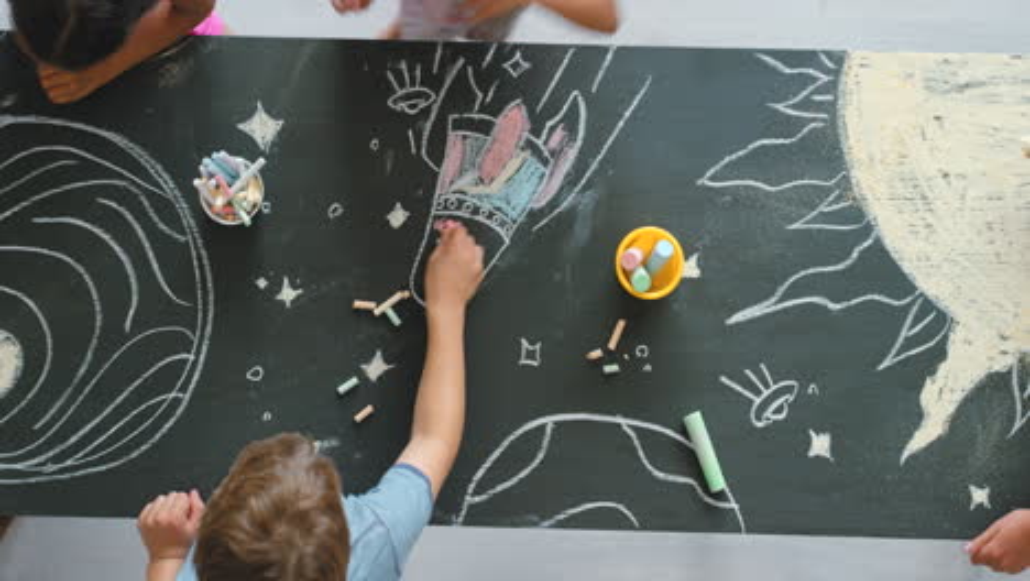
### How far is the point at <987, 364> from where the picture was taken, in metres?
1.565 m

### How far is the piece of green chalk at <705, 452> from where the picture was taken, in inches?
60.5 in

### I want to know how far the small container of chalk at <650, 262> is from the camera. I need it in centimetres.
154.3 cm

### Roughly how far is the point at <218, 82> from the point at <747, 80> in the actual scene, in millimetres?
684 mm

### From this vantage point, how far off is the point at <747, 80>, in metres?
1.637 m

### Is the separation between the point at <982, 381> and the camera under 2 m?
yes

